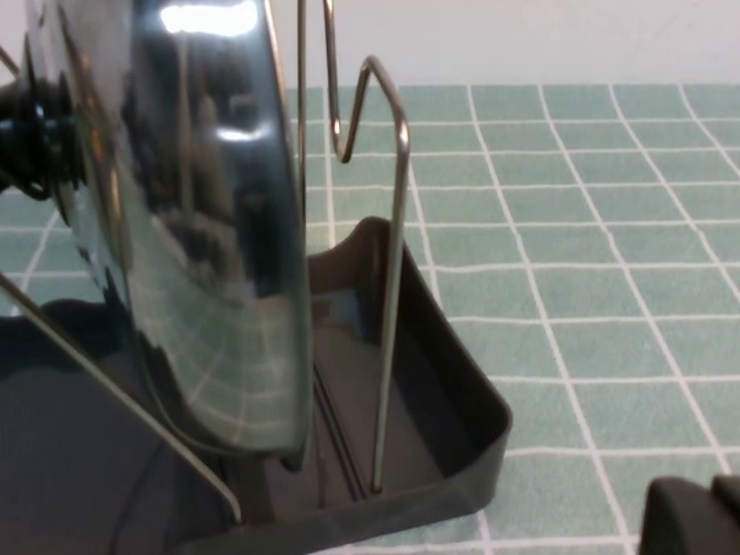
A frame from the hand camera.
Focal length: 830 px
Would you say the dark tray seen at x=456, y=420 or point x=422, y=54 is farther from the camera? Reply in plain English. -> Given the dark tray seen at x=456, y=420 and point x=422, y=54, the farther one from the lens is point x=422, y=54.
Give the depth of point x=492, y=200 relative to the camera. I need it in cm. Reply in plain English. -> The camera depth at point x=492, y=200 is 49.1 cm.
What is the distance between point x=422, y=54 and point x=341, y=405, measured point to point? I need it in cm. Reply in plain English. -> Going straight from point x=422, y=54 to point x=341, y=405 covers 31.1 cm.
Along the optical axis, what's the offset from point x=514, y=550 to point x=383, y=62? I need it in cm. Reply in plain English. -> Relative to point x=514, y=550, point x=383, y=62 is further back by 27.9 cm.
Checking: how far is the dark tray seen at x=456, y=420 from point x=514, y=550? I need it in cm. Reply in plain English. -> The dark tray seen at x=456, y=420 and point x=514, y=550 sit about 6.1 cm from each other.
